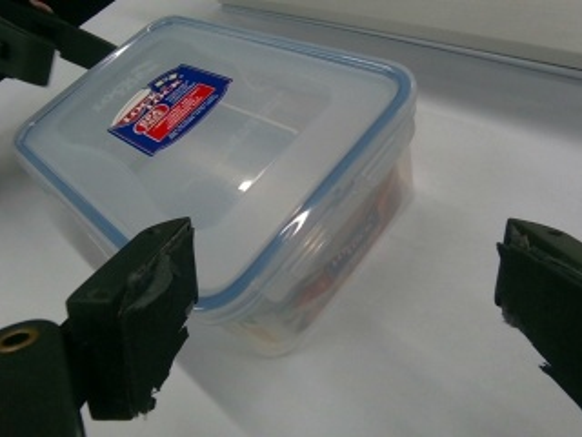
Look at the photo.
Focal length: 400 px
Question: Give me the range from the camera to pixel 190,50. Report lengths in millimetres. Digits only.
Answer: 214

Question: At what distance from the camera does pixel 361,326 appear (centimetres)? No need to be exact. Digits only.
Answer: 17

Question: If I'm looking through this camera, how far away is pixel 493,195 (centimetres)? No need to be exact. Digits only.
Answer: 18

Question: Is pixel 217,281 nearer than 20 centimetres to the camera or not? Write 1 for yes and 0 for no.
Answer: 1

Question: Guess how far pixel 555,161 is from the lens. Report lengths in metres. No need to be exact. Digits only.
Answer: 0.18

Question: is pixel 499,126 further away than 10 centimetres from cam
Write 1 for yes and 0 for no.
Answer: 1

